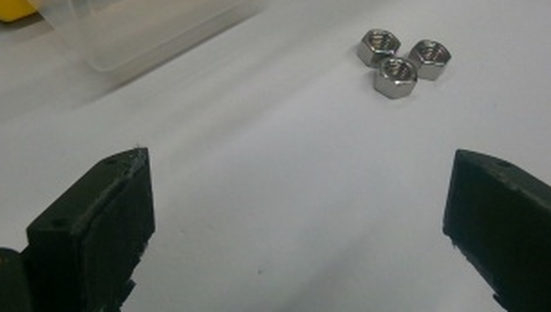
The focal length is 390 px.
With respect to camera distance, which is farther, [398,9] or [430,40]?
[398,9]

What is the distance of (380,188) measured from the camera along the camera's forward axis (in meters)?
0.192

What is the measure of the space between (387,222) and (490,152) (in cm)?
7.7

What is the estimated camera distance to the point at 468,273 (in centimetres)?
17.2

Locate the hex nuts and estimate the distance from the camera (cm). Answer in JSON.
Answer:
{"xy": [401, 64], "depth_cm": 22.6}

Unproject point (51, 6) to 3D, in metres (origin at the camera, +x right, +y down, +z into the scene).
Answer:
(-0.108, -0.072, 0.183)

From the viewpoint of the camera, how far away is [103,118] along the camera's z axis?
0.201 m

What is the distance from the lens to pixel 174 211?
17.5 centimetres

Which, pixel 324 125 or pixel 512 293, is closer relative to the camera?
pixel 512 293

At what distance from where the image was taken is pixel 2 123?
0.193 meters

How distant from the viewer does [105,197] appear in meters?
0.072

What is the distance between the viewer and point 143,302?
15.3cm

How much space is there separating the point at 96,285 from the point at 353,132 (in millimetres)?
164

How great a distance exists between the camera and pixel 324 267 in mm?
167

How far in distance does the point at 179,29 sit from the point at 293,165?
0.317 ft

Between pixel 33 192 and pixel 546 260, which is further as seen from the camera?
pixel 33 192

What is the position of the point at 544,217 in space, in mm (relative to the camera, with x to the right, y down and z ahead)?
(48, 11, 72)
